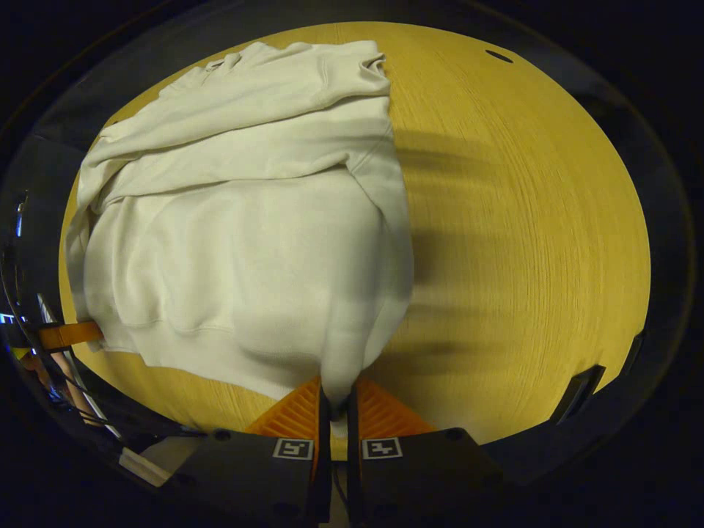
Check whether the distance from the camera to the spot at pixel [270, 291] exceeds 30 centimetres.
No
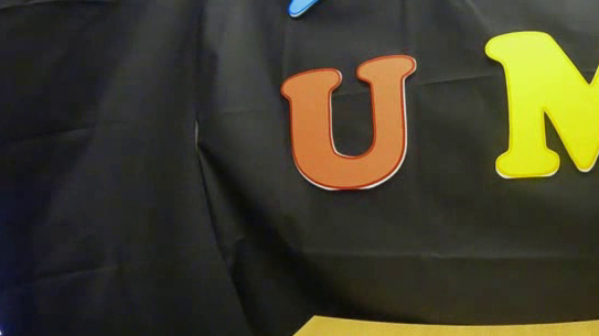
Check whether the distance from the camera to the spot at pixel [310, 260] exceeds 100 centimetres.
No
